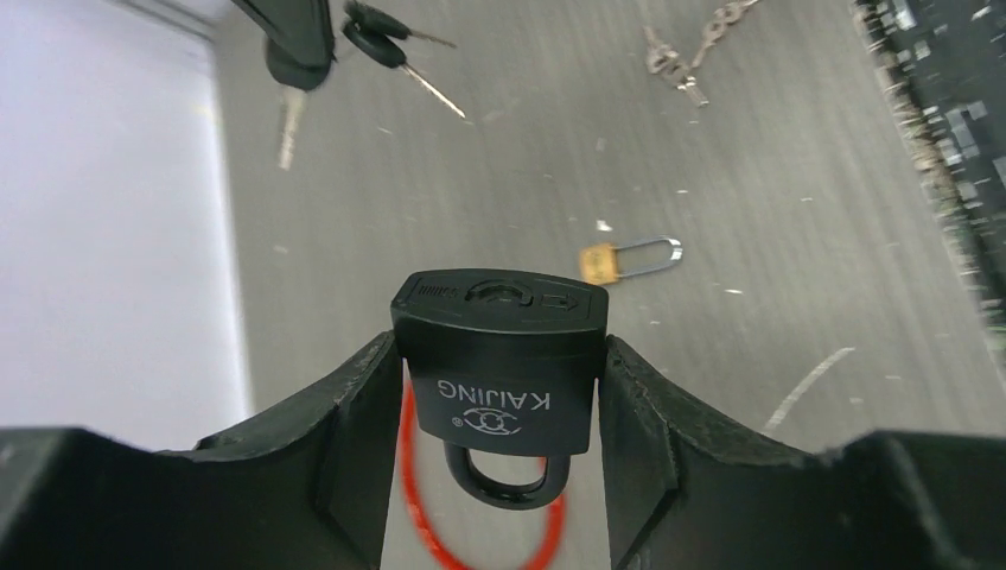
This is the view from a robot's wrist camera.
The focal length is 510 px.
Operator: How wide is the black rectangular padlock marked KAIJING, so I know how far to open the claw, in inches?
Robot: About 1.9 inches
